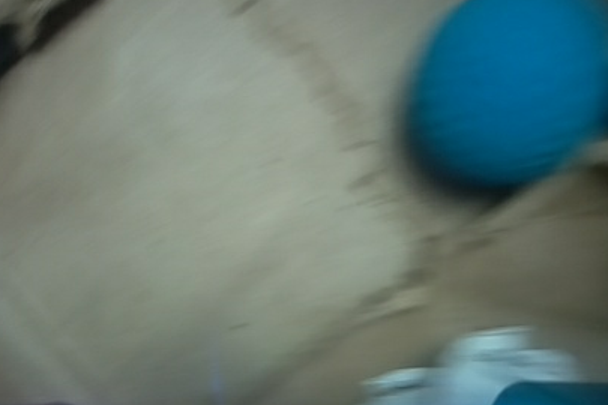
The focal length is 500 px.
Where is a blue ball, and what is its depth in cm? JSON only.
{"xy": [515, 80], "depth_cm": 8.8}
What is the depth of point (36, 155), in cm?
12.1
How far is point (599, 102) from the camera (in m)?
0.089
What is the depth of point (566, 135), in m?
0.090
